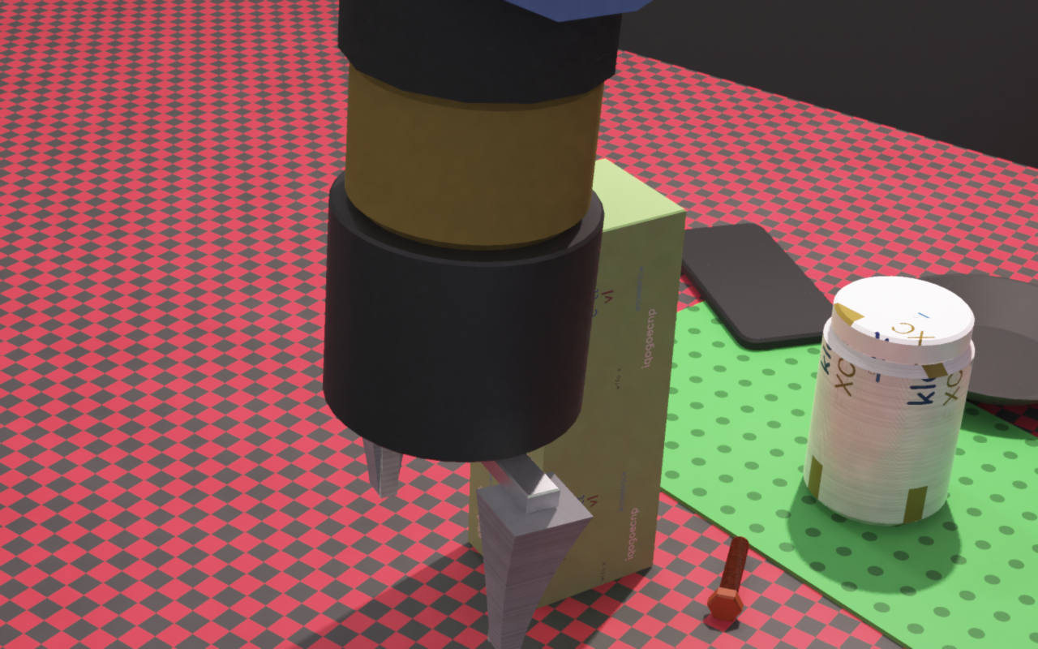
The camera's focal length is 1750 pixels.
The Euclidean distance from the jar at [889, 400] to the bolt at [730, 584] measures 127 mm.
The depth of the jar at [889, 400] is 906 mm.
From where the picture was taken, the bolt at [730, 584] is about 885 mm away.
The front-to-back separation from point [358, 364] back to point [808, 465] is 512 mm.
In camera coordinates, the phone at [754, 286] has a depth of 1169 mm.
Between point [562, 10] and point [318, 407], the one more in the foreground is point [562, 10].
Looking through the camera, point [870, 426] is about 917 mm away.
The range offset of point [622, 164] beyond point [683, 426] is 330 mm.
